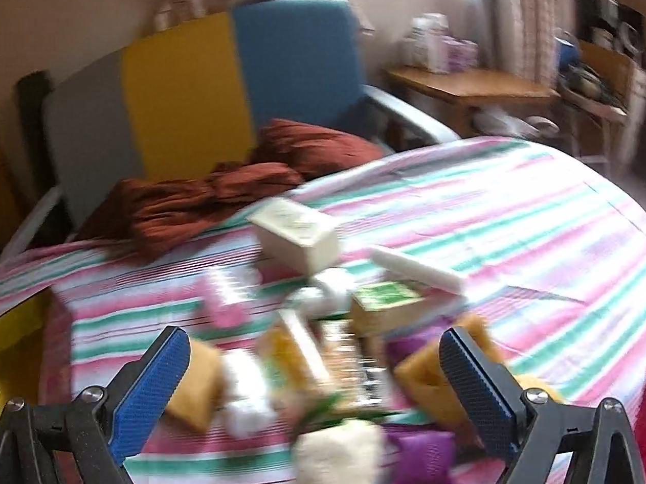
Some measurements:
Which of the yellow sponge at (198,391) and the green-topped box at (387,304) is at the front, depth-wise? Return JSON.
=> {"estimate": "yellow sponge"}
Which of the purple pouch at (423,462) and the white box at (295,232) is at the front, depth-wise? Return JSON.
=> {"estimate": "purple pouch"}
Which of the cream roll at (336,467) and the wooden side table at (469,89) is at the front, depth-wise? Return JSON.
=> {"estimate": "cream roll"}
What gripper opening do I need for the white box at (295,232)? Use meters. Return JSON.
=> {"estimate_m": 0.071}
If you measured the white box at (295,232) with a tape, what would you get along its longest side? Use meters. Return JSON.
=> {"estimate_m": 0.112}
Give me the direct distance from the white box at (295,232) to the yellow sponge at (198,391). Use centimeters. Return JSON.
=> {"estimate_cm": 18.5}
